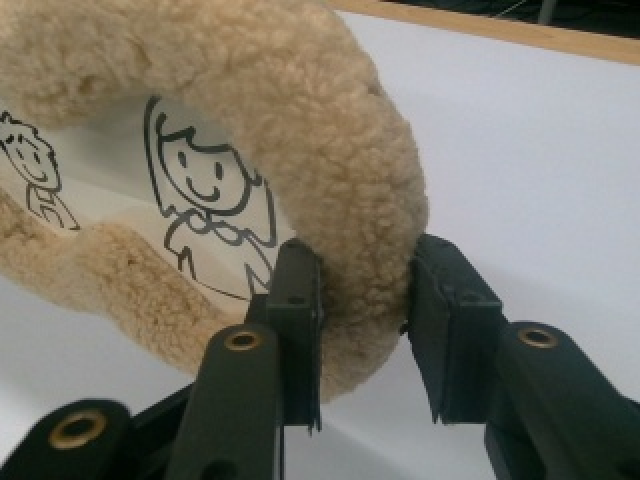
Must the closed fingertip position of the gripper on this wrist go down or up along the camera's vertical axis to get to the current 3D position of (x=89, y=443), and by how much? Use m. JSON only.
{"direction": "down", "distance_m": 0.019}

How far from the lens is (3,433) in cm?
18.4

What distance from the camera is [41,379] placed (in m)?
0.20

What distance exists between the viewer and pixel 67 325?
0.707 ft

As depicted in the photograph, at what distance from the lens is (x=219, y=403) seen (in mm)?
57

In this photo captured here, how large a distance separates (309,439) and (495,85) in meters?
0.28

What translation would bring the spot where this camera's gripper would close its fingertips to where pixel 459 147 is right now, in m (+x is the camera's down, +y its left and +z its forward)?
(-0.066, -0.078, 0.163)

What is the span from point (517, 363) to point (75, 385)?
0.20 metres

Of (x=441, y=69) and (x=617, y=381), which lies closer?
(x=617, y=381)

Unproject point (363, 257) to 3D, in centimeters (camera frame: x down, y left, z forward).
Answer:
(0.3, -0.9, 8.7)

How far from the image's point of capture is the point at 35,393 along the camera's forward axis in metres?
0.19

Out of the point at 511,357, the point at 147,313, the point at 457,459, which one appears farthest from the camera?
the point at 457,459

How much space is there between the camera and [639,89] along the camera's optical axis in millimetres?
299

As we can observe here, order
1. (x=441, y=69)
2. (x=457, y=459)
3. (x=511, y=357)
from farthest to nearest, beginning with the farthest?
(x=441, y=69)
(x=457, y=459)
(x=511, y=357)

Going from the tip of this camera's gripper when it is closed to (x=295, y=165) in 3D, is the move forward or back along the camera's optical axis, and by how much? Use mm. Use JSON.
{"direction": "back", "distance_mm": 31}

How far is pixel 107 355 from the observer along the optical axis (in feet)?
0.67

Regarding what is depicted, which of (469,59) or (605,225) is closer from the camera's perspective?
(605,225)

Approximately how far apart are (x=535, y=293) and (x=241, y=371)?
0.18 m

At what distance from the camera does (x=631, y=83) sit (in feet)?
1.00

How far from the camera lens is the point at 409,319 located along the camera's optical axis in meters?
0.10

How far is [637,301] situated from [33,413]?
0.28 m

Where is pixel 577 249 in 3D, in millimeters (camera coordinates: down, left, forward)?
(5, -131, 218)

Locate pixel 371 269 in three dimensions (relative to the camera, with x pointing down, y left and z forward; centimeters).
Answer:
(0.6, -1.0, 8.8)

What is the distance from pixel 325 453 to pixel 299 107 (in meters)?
0.14

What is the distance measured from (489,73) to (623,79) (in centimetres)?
9.4

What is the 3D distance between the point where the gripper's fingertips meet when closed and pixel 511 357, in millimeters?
51

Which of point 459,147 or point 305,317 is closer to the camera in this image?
point 305,317
